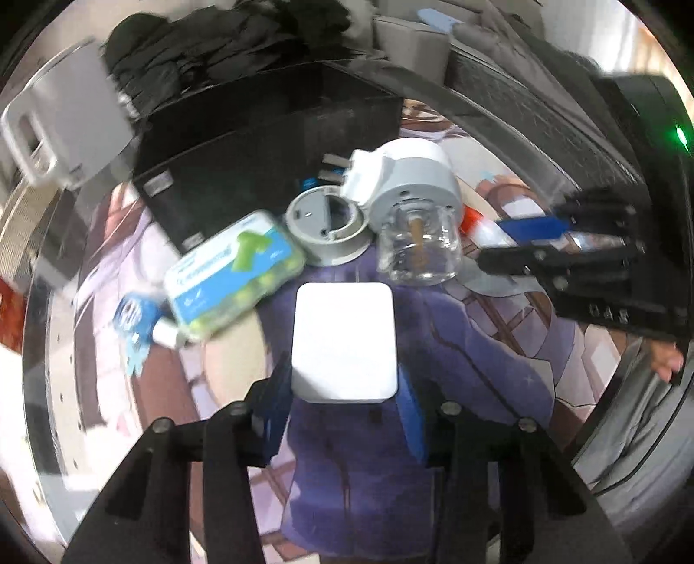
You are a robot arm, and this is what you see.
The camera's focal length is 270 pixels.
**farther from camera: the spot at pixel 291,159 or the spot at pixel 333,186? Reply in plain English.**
I think the spot at pixel 333,186.

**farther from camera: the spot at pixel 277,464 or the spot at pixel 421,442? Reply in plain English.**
I think the spot at pixel 277,464.

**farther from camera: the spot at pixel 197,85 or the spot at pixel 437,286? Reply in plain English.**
I think the spot at pixel 197,85.

